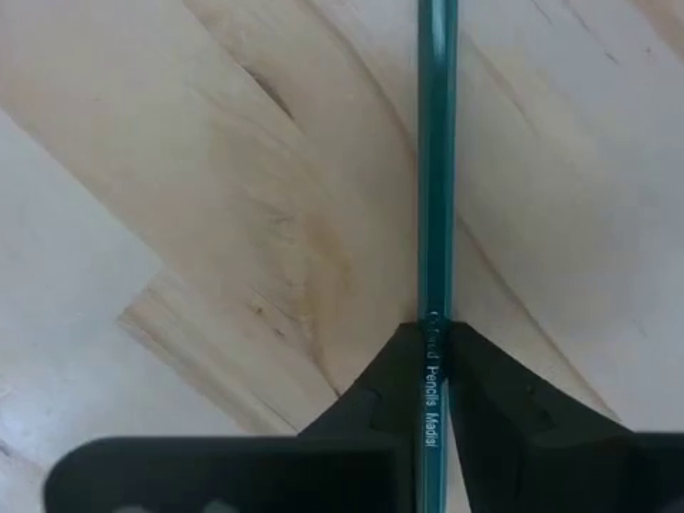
Find the distance between the dark green pencil near column 433, row 170 and the camera.
A) 38 mm B) 79 mm
B) 79 mm
how far the surface at column 211, row 190 from the surface at column 329, row 26
A) 20 mm B) 35 mm C) 11 mm
B) 35 mm
What distance separates the surface at column 10, row 465 from the camera?
A) 171 mm B) 110 mm
B) 110 mm
Looking at this photo, what's the depth of the surface at column 676, row 53?
A) 70 mm B) 29 mm C) 45 mm
A) 70 mm
Can you tell how far the surface at column 436, row 141 is from the camera?
A) 314 mm B) 77 mm C) 633 mm D) 156 mm
B) 77 mm
How far from the camera would you say the surface at column 446, row 392 is?
A) 150 mm B) 36 mm C) 58 mm D) 93 mm
D) 93 mm
